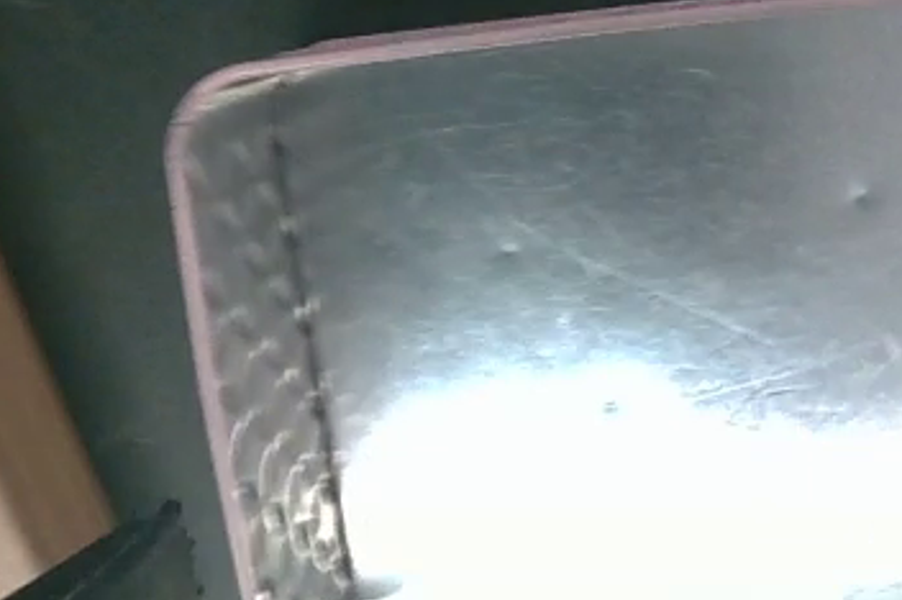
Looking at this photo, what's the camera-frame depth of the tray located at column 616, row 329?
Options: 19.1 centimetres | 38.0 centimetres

19.1 centimetres

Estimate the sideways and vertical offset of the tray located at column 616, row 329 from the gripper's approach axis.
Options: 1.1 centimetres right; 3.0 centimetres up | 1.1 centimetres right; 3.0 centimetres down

1.1 centimetres right; 3.0 centimetres down

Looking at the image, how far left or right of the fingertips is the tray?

1.1 centimetres right

